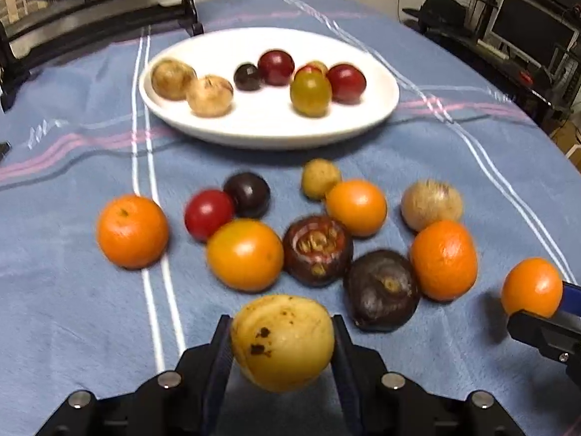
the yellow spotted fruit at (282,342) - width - 3.6 centimeters
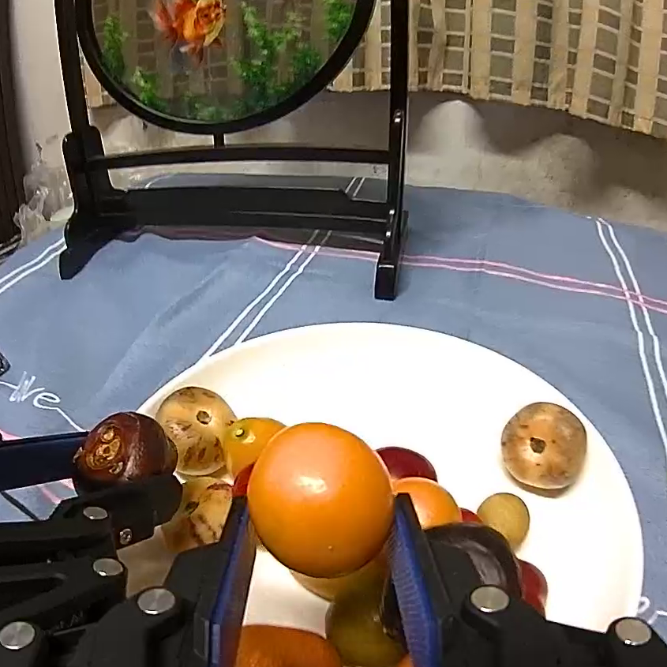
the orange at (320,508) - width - 3.6 centimeters
